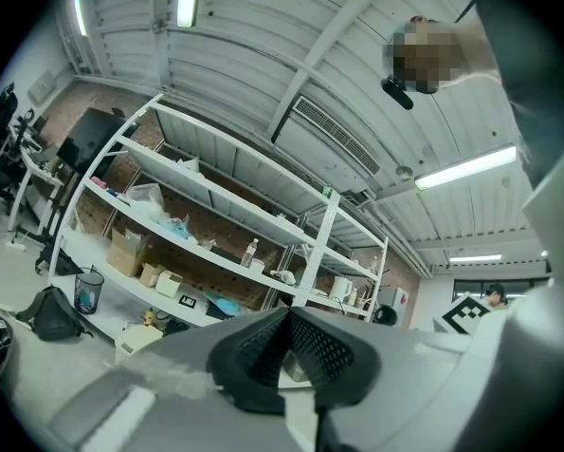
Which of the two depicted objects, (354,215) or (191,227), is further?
(354,215)

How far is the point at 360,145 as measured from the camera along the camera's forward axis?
4.557ft

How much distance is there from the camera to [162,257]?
1.166m

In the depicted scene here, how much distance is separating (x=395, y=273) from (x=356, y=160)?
2794 millimetres

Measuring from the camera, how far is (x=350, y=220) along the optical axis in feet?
4.379

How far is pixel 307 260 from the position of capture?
1.153 m

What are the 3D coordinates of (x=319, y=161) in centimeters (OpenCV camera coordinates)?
(47.8, -81.7, 171.2)

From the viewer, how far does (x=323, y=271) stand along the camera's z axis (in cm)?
182.6

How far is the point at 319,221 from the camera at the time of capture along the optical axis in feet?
5.686

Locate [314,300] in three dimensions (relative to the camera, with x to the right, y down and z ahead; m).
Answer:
(0.261, 0.601, 1.055)

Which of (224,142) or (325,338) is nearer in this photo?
(325,338)

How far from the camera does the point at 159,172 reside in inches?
40.83

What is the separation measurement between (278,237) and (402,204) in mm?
2276

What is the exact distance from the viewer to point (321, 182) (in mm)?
1959

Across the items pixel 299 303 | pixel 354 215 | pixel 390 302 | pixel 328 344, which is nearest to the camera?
pixel 328 344

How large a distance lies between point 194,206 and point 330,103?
1855mm

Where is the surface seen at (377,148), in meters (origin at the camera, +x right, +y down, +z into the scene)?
(1.209, -1.000, 1.511)

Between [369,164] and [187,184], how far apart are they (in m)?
1.920

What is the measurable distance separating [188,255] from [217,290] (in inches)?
18.11

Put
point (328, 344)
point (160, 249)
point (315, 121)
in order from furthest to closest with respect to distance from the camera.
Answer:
point (315, 121) > point (160, 249) > point (328, 344)

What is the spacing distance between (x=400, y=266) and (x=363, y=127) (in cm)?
321.0

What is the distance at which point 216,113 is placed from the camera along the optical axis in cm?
149.7

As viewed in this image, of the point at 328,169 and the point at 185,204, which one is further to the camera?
the point at 328,169
